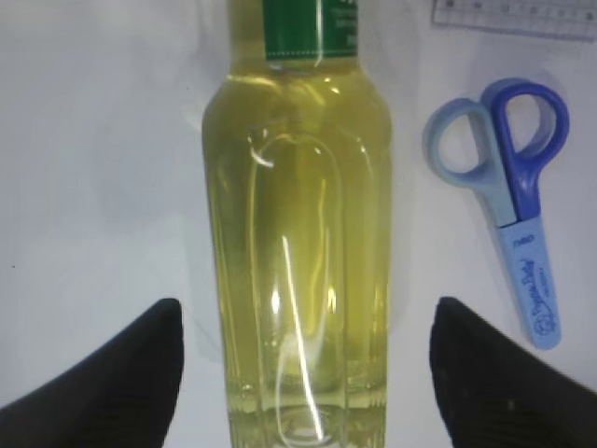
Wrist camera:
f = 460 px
Query: Measuring each object's horizontal distance from the right edge of the image, which is closer, the bottle at 297,128 or the blue scissors at 505,177?
Result: the blue scissors
Query: Suppose two copies of the blue scissors at 505,177 slid sideways at the same speed in opposite directions. Which way, left or right, is the one that exits the photo first going?
Result: right
